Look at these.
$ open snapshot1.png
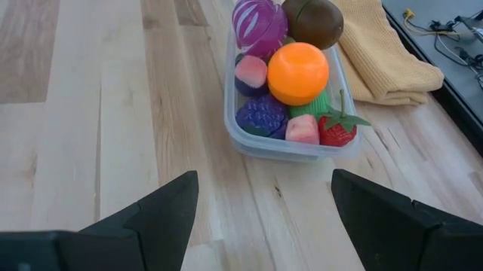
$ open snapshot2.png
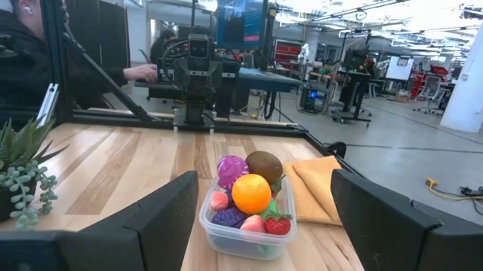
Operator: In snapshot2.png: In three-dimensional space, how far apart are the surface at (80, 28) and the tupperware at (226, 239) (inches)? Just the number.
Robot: 161.7
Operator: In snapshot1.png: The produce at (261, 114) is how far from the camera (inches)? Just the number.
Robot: 8.1
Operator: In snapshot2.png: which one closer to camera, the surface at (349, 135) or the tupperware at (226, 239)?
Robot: tupperware at (226, 239)
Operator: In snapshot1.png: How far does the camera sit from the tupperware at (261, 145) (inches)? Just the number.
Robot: 7.4
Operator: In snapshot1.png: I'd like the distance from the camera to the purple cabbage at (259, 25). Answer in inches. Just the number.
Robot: 8.3
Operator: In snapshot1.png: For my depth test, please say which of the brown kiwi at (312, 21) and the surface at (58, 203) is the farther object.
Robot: brown kiwi at (312, 21)
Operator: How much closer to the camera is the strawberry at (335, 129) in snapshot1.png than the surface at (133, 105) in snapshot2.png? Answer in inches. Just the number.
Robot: 19.8
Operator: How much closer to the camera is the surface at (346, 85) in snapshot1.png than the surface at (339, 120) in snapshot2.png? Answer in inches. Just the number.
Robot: 177.3
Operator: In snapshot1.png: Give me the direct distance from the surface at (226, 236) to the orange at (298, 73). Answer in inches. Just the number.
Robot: 5.6
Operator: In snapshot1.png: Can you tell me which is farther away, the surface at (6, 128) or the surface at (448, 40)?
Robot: surface at (448, 40)
